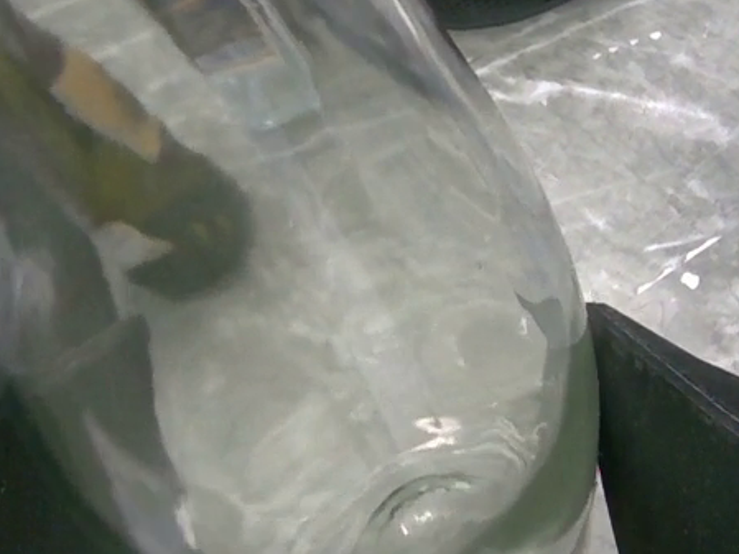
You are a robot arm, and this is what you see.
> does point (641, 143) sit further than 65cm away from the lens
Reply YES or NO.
NO
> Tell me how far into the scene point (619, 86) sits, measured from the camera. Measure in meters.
about 0.339m
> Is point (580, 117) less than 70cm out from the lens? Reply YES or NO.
YES
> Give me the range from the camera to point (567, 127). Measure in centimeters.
about 34.3cm
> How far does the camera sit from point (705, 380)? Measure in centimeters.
about 10.0cm
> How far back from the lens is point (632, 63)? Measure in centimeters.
about 34.0cm
